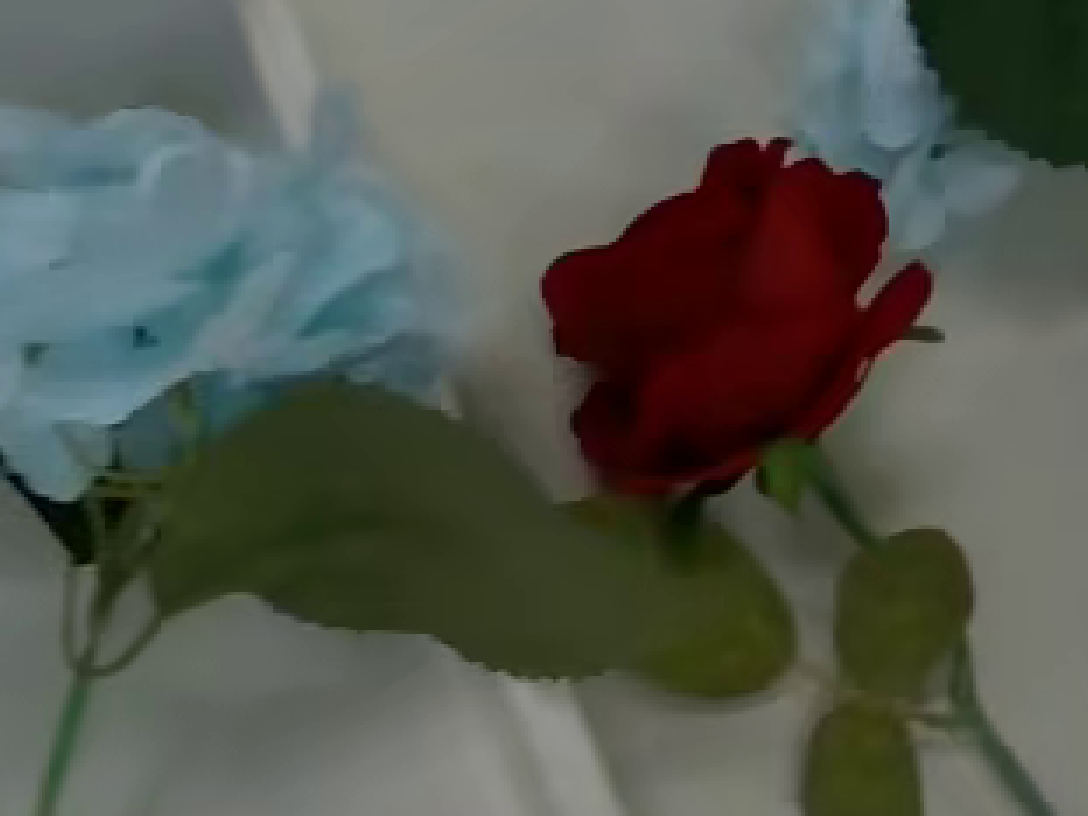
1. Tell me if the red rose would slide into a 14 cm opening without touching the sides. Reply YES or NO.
YES
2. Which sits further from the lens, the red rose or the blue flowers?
the red rose
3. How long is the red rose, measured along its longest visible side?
8.9 cm
